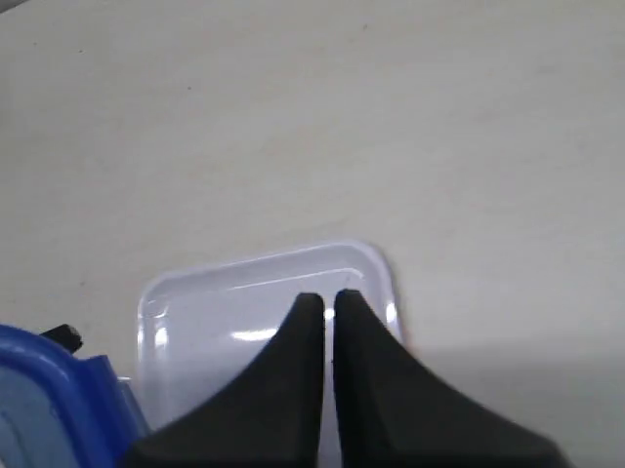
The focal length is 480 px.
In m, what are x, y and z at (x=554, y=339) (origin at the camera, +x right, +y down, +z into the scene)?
(0.128, 0.066, 0.256)

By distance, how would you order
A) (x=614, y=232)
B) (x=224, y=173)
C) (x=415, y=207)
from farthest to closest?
(x=224, y=173), (x=415, y=207), (x=614, y=232)

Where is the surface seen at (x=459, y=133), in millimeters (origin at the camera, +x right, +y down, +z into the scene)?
(93, -52, 304)

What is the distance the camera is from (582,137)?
276 mm

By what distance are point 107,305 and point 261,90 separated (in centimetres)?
20.3

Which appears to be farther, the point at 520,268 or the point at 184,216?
the point at 184,216

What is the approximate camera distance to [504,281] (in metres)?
0.273

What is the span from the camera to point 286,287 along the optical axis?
1.056 feet

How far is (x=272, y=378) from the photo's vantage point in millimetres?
76

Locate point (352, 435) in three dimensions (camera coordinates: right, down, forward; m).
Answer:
(0.007, 0.038, 0.084)

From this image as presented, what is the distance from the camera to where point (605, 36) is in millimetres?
286

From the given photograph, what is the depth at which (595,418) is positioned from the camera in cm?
24.2

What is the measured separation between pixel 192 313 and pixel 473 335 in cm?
18.9

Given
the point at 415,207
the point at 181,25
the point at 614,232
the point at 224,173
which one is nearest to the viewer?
the point at 614,232

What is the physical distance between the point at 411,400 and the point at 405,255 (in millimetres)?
233

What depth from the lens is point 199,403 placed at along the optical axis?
0.329 m

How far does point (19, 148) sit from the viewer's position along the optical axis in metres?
0.453

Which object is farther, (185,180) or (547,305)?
(185,180)

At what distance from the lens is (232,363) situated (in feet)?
1.062

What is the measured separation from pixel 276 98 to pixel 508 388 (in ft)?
0.804

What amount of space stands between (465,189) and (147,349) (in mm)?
246

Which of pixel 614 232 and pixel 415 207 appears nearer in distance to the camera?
pixel 614 232

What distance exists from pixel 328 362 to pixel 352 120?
0.162 m
